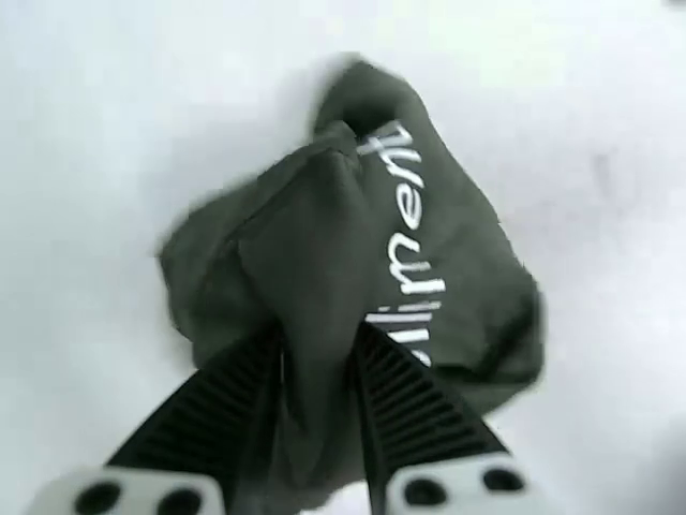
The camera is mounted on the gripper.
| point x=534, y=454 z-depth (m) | 0.277 |
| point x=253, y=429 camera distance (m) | 0.090 |
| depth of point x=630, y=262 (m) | 0.260 |
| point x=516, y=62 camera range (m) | 0.255 |
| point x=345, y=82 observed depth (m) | 0.261 |
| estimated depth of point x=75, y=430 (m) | 0.312 |
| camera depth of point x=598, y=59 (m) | 0.250 |
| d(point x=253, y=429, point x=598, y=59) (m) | 0.256 |
